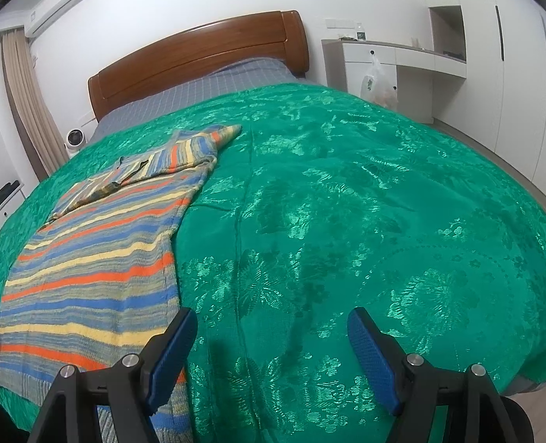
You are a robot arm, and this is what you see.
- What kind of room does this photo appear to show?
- It appears to show a bedroom.
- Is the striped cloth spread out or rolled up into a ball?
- It is mostly spread out, with some bunching at its far end.
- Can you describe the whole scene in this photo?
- A bed with a curved brown wooden headboard is covered by a green patterned bedspread, with a striped blue, orange and yellow cloth spread along its left side. White furniture stands in the background, with a plastic bag hanging near a set of drawers. Two dark gripper fingers reach in from the bottom of the view.
- quick q: the point located at 99,260 under 80mm from the cam? Answer yes or no.
- no
